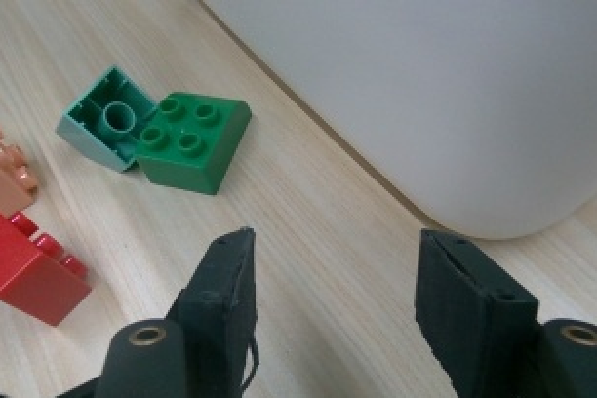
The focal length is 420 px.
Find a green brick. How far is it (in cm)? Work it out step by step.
Location: (192, 133)
Opposite edges: (142, 131), (234, 149)
Size in the image = sqrt((234 - 142)^2 + (149 - 131)^2) = 94 px
Physical size ≈ 3.7 cm
Distance = focal length * physical size / size in the image = 420 * 3.7 / 94 = 16.5 cm
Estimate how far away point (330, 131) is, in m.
0.190
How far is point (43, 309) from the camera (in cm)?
14.6
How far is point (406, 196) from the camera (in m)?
0.158
